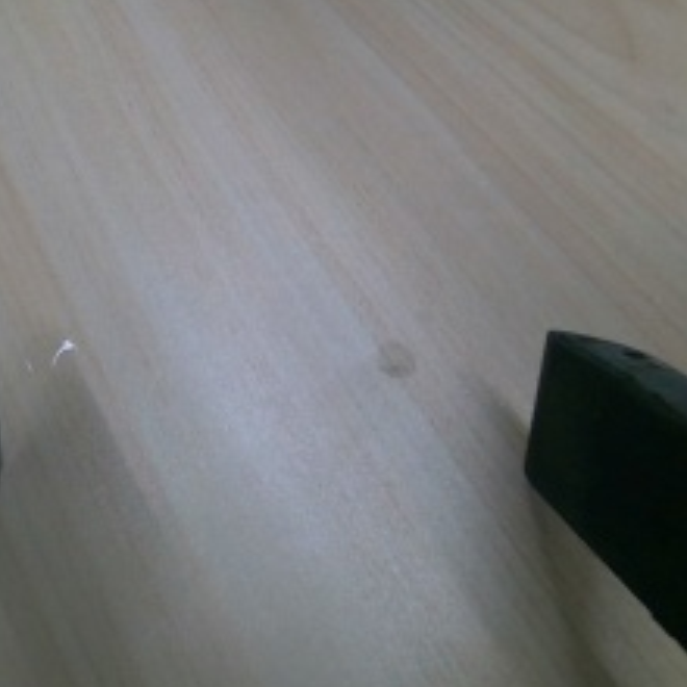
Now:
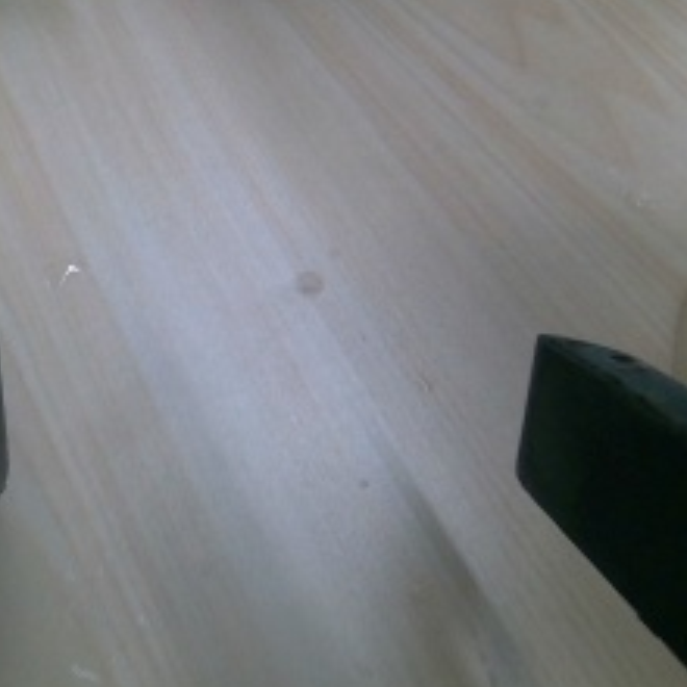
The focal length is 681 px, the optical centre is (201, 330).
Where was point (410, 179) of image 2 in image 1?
[513, 210]
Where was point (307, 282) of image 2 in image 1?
[393, 358]
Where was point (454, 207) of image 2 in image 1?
[576, 247]
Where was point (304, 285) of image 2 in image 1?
[389, 363]
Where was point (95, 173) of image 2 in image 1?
[91, 206]
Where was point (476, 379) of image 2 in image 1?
hidden
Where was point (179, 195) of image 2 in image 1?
[207, 235]
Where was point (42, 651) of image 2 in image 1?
out of view
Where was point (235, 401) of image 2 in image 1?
[310, 542]
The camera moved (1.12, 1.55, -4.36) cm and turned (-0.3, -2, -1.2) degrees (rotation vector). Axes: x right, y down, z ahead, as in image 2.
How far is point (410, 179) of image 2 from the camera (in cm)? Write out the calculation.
In image 1: (513, 210)
Lens distortion: small
With the camera's turn undone = (513, 210) rotated by (0.3, 2, 1.2) degrees = (545, 211)
Parallax in x = 545 - 410 = 135 px
Pixels from centre = 545 - 201 = 344 px
Depth = (focal length · move right - pixels from centre · move ahead) / parallax = (681 · 1.12 - 344 · (-4.36)) / 135 = (762.72 - (-1499.84)) / 135 = 2262.56 / 135 = 16.8 cm
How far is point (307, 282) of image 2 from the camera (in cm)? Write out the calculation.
In image 1: (393, 358)
Lens distortion: small
With the camera's turn undone = (393, 358) rotated by (0.3, 2, 1.2) degrees = (418, 359)
Parallax in x = 418 - 307 = 111 px
Pixels from centre = 418 - 201 = 217 px
Depth = (focal length · move right - pixels from centre · move ahead) / parallax = (681 · 1.12 - 217 · (-4.36)) / 111 = (762.72 - (-946.12)) / 111 = 1708.84 / 111 = 15.4 cm
